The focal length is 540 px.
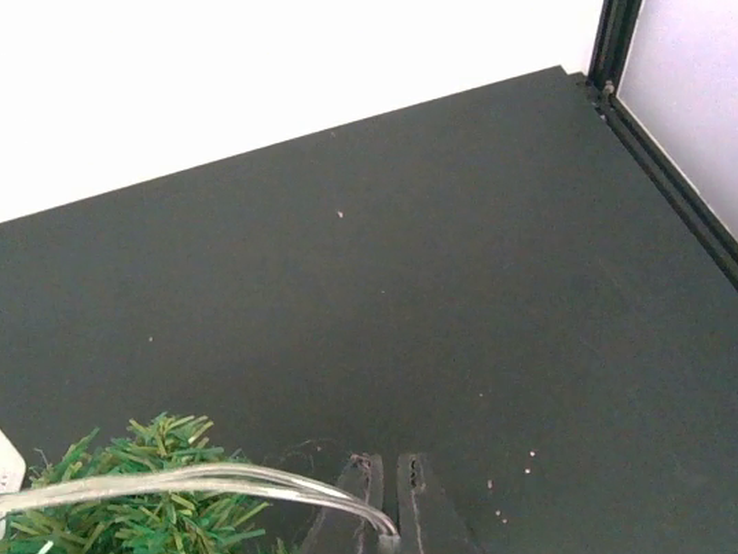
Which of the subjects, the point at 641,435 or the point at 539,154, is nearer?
the point at 641,435

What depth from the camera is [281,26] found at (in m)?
0.55

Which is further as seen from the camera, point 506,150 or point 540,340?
point 506,150

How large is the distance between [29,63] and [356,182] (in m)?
0.34

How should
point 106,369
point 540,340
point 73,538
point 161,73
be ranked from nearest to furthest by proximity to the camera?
point 73,538
point 540,340
point 106,369
point 161,73

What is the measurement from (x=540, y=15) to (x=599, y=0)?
0.07 m

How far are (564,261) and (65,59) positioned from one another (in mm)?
517

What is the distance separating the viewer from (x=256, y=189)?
620 mm

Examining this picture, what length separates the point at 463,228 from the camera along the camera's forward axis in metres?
0.54

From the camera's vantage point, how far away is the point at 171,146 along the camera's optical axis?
24.84 inches

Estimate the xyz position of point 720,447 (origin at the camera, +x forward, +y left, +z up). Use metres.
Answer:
(0.384, -0.259, -0.125)

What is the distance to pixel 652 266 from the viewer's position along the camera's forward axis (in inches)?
18.97

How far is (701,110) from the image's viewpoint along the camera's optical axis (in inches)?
21.45

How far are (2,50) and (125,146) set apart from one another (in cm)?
14.2

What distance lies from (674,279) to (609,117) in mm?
236

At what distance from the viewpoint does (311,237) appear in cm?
56.4

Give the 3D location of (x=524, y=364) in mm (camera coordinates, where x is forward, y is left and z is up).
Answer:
(446, -130, -74)

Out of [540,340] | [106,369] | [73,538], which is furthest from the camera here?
[106,369]

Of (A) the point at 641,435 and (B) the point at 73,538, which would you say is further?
(A) the point at 641,435

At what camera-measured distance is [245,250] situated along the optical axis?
56.7 cm

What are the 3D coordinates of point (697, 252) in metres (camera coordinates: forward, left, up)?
(0.482, -0.298, 0.022)

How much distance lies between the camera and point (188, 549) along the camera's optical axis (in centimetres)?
18.1

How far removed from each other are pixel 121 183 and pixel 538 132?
0.49 metres
